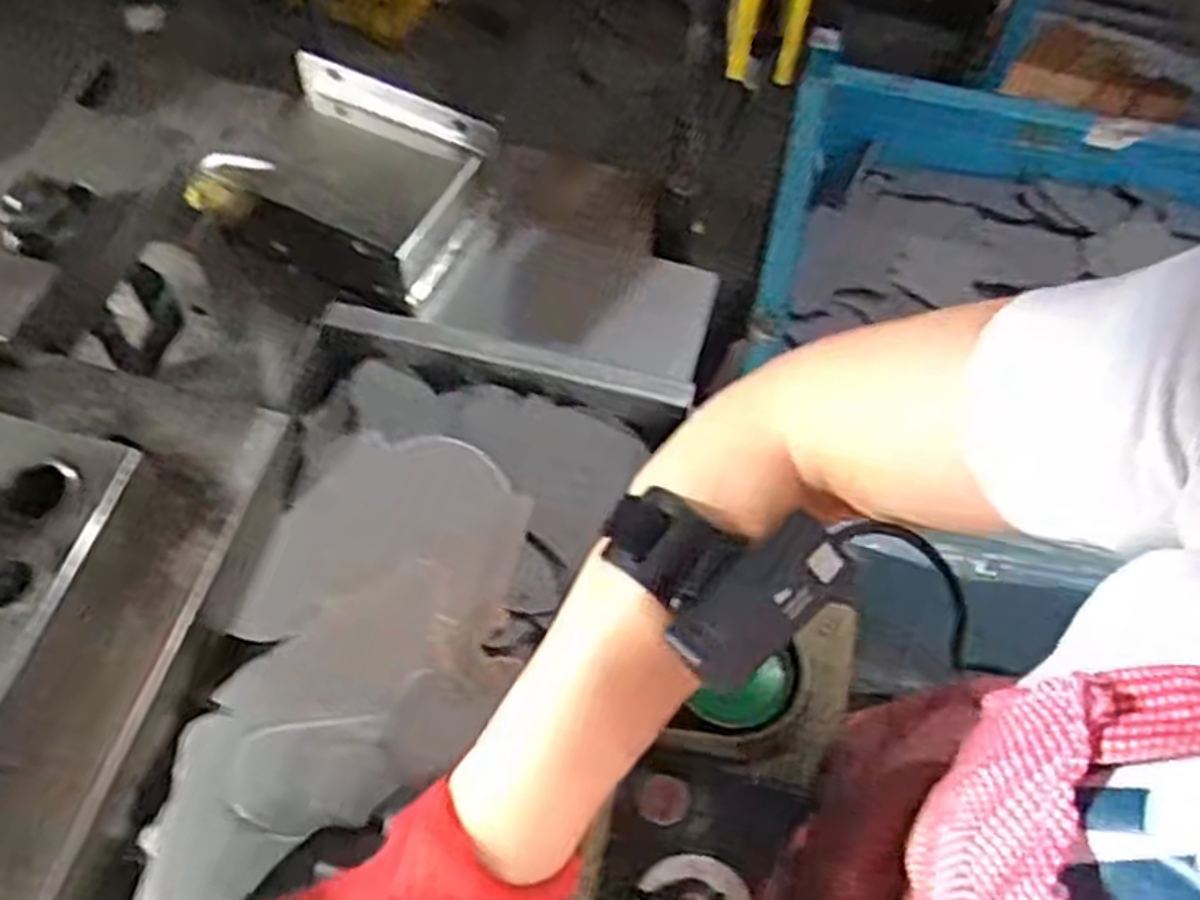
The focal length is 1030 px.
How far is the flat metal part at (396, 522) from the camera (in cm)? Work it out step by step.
Opposite edges: (251, 576), (532, 506)
Actual span ~ 15.2 cm
Apparent span = sqrt((532 - 251)**2 + (576 - 506)**2) = 290 px
Distance = focal length * actual span / apparent span = 1030 * 15.2 / 290 = 54.0 cm
